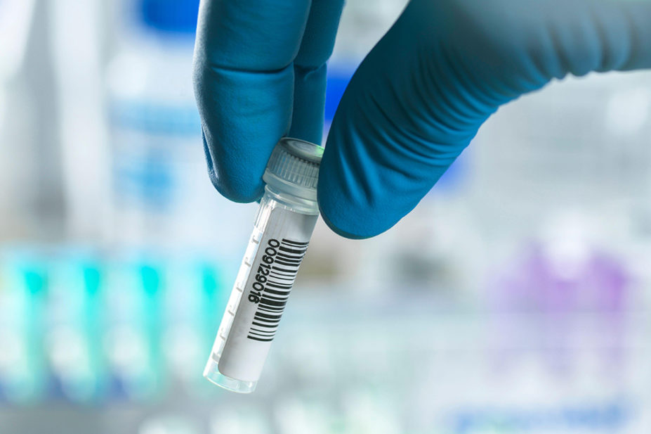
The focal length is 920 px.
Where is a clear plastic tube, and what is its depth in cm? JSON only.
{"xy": [267, 267], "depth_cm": 17.3}
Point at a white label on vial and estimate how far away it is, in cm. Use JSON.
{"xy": [266, 292], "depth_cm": 17.4}
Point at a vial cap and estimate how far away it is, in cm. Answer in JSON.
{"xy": [294, 167], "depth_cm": 17.1}
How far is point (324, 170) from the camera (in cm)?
17.2
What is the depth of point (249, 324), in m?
0.175
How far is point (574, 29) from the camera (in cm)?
15.3
